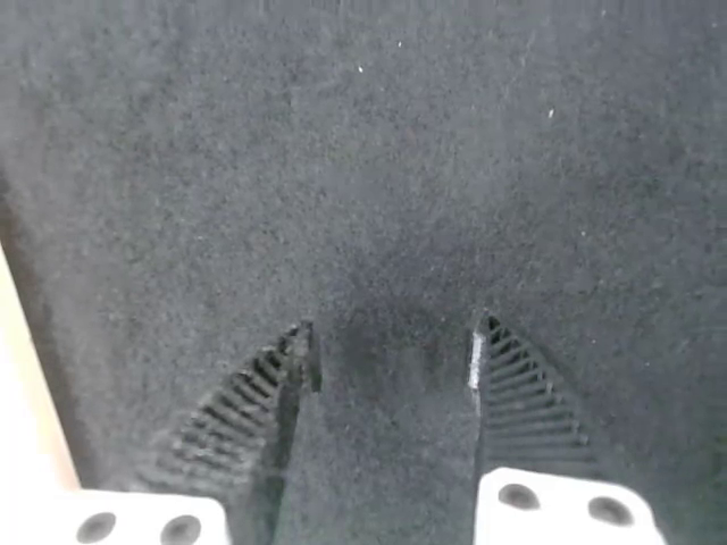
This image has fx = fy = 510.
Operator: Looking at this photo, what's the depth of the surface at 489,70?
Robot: Approx. 128 millimetres
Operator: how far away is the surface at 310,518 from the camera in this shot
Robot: Approx. 139 millimetres
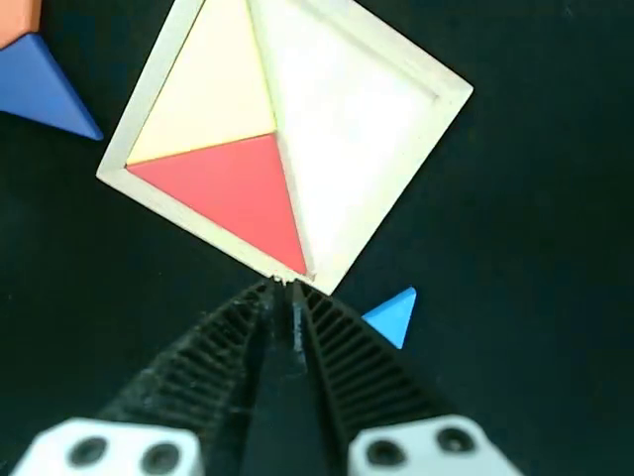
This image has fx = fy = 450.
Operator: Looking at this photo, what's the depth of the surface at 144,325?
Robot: Approx. 238 millimetres
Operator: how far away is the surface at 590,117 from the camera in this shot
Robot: Approx. 205 millimetres
